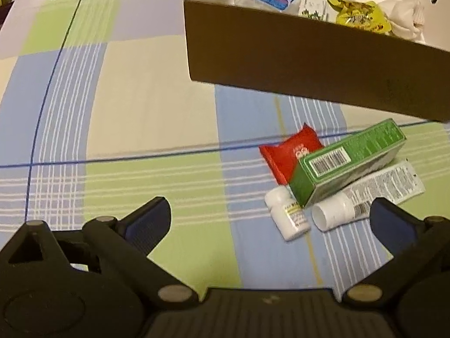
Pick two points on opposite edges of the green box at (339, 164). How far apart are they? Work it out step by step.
True size ~ 12.5 cm
Endpoints: (290, 188), (403, 134)
Size in pixels = sqrt((403 - 290)**2 + (188 - 134)**2) = 125 px
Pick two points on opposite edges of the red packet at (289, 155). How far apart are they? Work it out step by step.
True size ~ 5.9 cm
Endpoints: (269, 167), (318, 139)
Size in pixels = sqrt((318 - 269)**2 + (167 - 139)**2) = 56 px
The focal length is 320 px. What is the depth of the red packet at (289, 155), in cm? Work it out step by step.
Depth = focal length * true size / size in pixels = 320 * 5.9 / 56 = 33.7 cm
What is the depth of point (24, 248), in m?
0.065
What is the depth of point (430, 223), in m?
0.094
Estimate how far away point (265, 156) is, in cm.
32.8
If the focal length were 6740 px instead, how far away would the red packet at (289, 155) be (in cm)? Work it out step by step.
Depth = focal length * true size / size in pixels = 6740 * 5.9 / 56 = 710.1 cm
